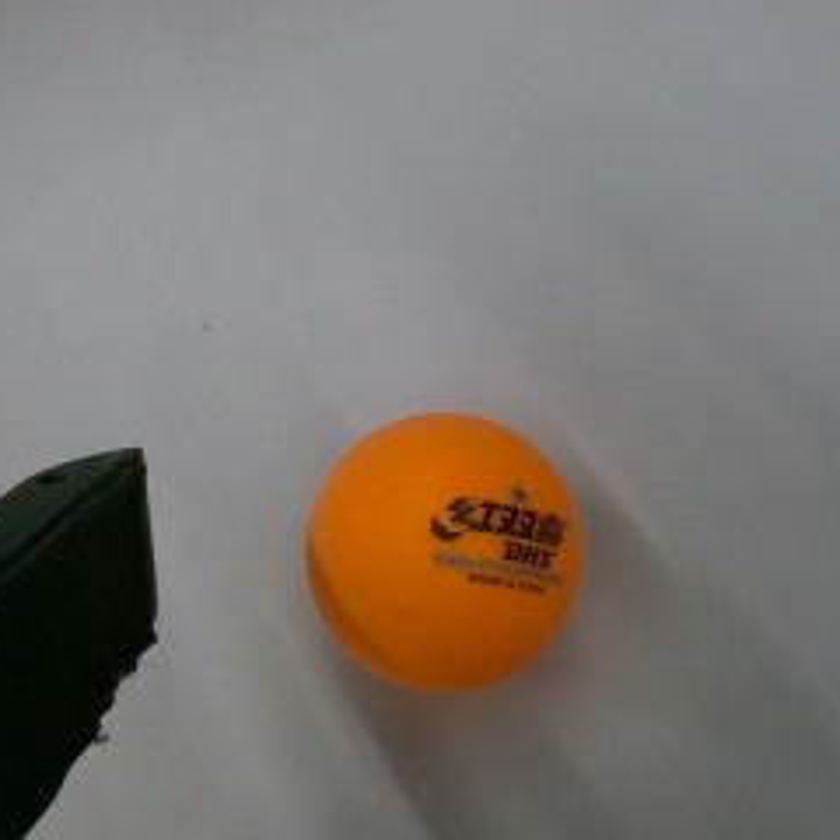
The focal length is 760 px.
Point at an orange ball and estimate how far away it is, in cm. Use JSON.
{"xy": [442, 533], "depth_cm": 9.6}
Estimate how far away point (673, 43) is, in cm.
18.1
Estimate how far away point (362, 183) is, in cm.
17.3
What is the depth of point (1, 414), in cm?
15.6
